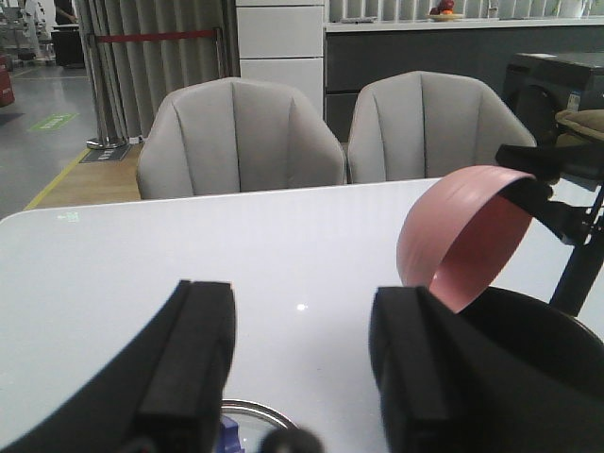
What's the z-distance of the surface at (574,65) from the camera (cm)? 189.1
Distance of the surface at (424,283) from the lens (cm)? 32.8
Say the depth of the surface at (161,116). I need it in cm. 109.2
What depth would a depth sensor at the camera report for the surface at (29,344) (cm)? 51.2
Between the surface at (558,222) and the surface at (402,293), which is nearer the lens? surface at (402,293)
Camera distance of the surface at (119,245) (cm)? 71.7
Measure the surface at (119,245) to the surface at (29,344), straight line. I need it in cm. 22.5
